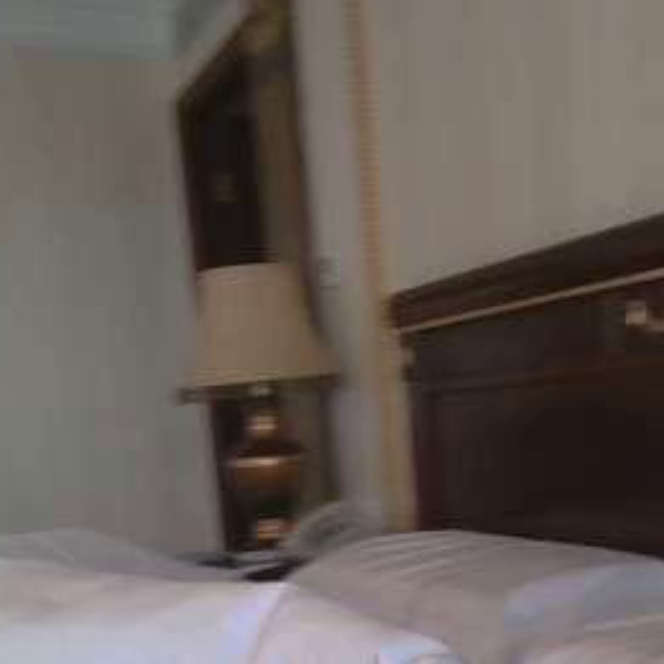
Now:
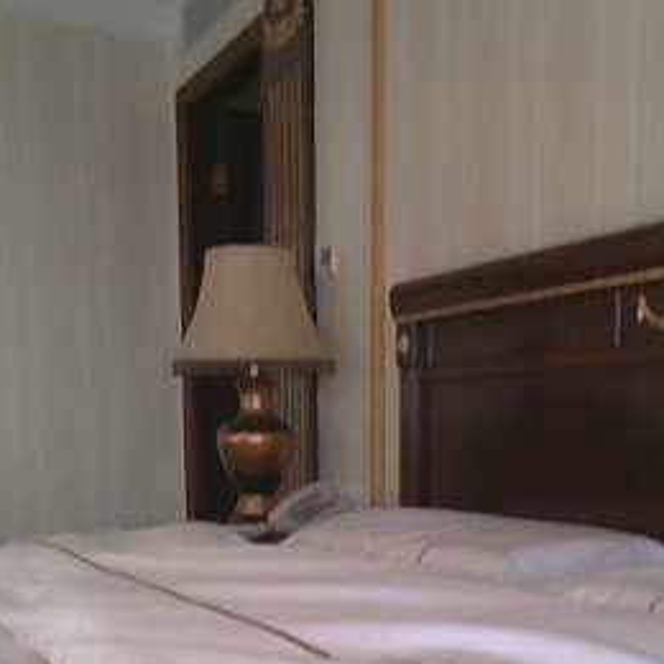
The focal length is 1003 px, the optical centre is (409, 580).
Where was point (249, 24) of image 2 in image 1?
[236, 28]
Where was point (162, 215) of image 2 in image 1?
[169, 232]
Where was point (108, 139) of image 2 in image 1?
[108, 159]
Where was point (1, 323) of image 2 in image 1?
[16, 356]
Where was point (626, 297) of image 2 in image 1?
[623, 301]
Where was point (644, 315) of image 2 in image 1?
[642, 319]
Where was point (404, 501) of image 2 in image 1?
[418, 523]
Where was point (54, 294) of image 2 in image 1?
[67, 323]
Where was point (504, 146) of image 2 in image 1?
[490, 144]
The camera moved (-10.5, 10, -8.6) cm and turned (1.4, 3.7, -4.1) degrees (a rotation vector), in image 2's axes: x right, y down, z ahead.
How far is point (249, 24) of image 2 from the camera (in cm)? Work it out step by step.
In image 1: (236, 28)
Lens distortion: too large to triangulate
Depth by eye ≈ 310.1 cm
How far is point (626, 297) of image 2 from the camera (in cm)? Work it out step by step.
In image 1: (623, 301)
Lens distortion: small
Corrected for the turn = (623, 301) rotated by (-1.4, -3.7, 4.1) degrees = (573, 344)
Parallax in x = 573 - 626 = -53 px
Pixels from centre = 573 - 409 = 164 px
Depth = (focal length * move right - pixels from centre * move ahead) / parallax = (1003 * (-10.5) - 164 * (-8.6)) / (-53) = (-10531.5 - (-1410.4)) / (-53) = -9121.1 / (-53) = 172.1 cm
